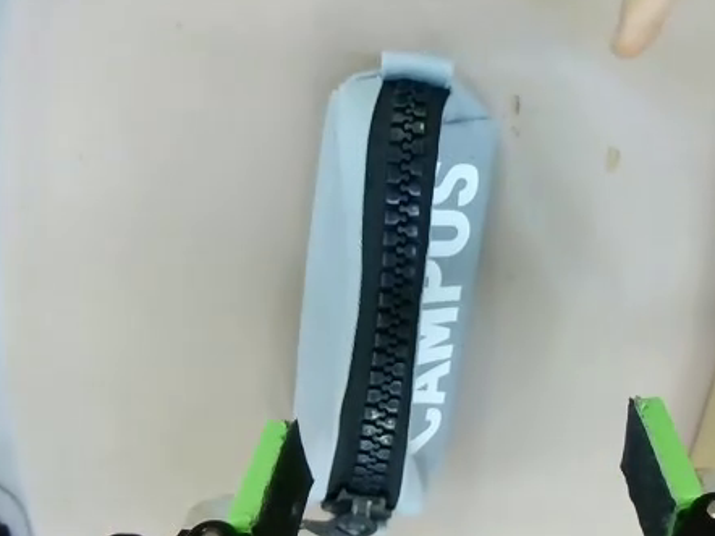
The spot at 88,151 nearer to the lens than the spot at 361,525? -> No
Is the spot at 636,449 set back farther from the camera than the spot at 495,140? -> No
The spot at 597,164 — depth? -> About 11.6 inches
Estimate how far from the lens the spot at 170,366 is. -> About 13.7 inches
How much is the distance from the spot at 479,340 to the spot at 170,366? -> About 7.3 inches
